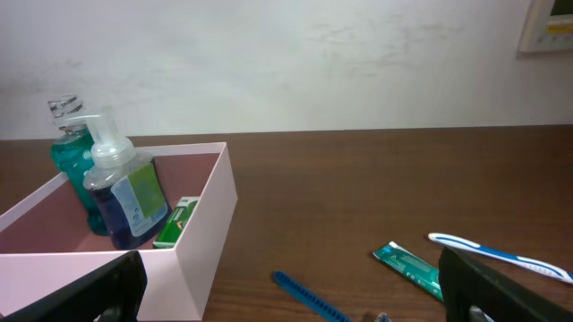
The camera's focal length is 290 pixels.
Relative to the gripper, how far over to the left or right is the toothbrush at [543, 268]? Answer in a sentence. Lining my fingers up with the toothbrush at [543, 268] takes a sideways move of 246 mm to the right.
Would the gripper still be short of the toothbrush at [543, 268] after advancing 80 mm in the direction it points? Yes.
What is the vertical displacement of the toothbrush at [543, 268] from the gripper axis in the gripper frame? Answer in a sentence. Viewed through the wrist-mounted camera, the toothbrush at [543, 268] is displaced vertically from the gripper's boresight by 137 mm down.
